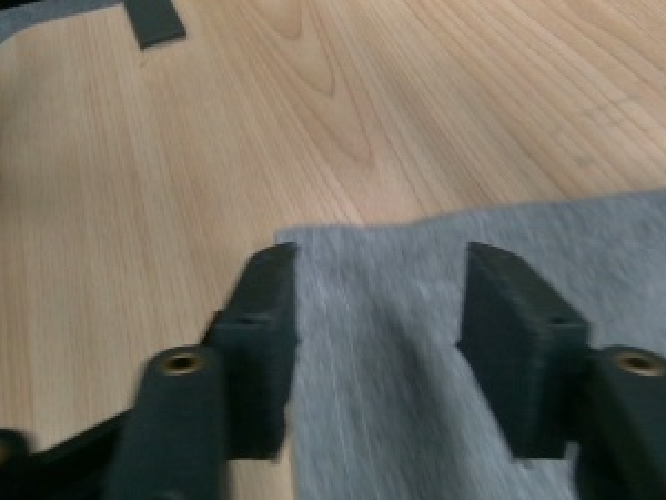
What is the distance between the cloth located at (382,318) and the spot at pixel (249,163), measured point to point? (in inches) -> roughly 3.0 inches
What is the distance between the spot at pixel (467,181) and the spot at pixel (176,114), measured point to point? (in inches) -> roughly 4.5 inches
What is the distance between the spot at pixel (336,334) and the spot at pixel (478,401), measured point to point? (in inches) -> roughly 1.7 inches
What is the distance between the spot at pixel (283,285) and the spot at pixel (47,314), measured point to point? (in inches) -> roughly 3.9 inches
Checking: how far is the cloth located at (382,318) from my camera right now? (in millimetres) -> roughly 140 millimetres
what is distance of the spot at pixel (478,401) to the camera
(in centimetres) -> roughly 12.7 centimetres
